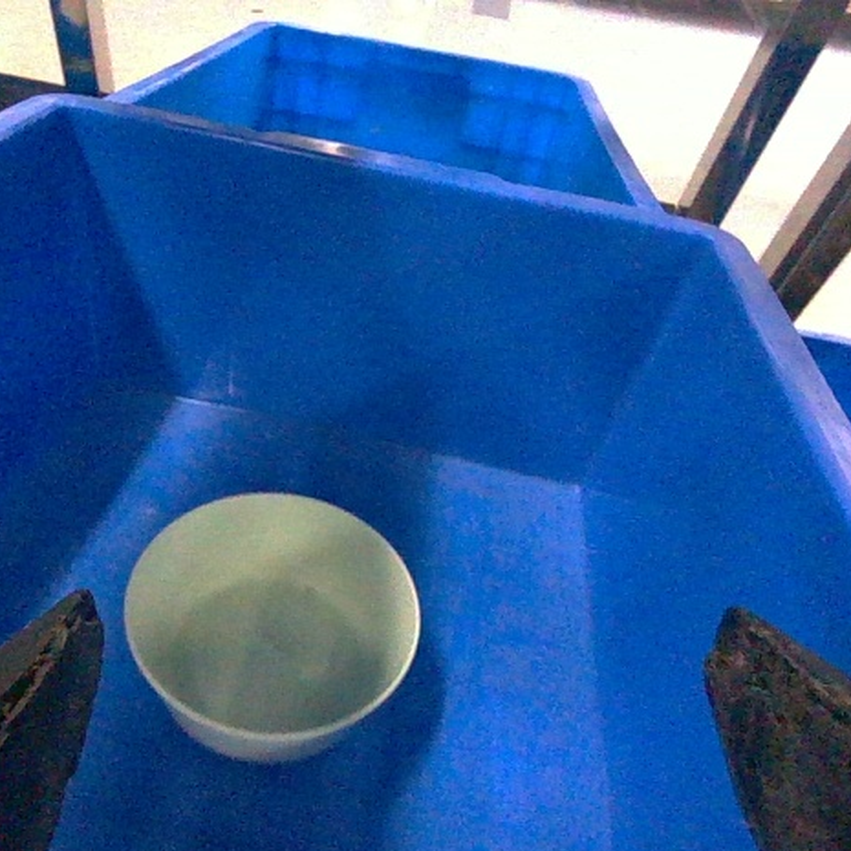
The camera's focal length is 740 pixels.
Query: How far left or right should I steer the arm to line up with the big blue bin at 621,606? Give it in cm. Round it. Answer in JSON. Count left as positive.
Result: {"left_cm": -12}
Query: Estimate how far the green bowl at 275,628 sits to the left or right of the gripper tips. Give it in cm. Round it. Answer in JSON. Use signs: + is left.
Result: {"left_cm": 4}
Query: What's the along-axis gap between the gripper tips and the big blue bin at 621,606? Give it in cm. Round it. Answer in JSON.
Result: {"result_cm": 19}
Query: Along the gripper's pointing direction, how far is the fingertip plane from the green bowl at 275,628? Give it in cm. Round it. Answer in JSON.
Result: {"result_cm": 18}
